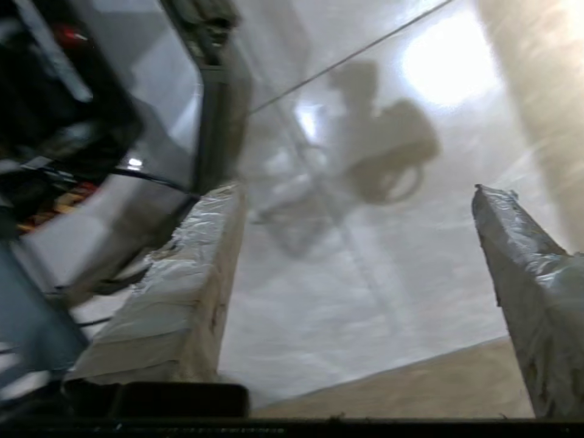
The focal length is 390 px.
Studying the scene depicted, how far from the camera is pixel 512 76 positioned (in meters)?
0.532

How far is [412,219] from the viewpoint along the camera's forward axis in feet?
2.106

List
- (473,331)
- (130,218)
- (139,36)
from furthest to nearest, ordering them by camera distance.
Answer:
(473,331) > (130,218) > (139,36)

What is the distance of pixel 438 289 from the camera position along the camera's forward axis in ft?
2.190

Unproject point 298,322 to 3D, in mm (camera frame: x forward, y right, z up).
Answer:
(760, 14, -200)

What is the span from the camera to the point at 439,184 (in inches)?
24.04

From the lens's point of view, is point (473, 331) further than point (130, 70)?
Yes

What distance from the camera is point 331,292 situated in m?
0.724

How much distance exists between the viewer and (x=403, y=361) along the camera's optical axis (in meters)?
0.739

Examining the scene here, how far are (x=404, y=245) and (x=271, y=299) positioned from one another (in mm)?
276

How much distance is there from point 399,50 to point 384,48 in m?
0.022

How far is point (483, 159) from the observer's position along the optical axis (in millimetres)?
579

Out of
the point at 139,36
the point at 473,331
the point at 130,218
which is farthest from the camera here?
the point at 473,331

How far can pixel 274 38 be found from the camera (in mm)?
619

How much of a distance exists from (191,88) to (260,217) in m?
0.323

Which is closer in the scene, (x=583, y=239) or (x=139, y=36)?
(x=139, y=36)

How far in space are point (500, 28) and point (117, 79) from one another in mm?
502

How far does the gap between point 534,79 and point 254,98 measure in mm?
425

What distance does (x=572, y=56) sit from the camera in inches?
19.76

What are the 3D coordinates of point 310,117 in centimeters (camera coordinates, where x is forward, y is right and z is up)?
(64.1, 3.1, 16.5)

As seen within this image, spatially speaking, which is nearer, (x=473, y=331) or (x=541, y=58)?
(x=541, y=58)

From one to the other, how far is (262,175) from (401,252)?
277 millimetres

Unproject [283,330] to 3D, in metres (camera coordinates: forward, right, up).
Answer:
(0.772, -0.015, -0.217)
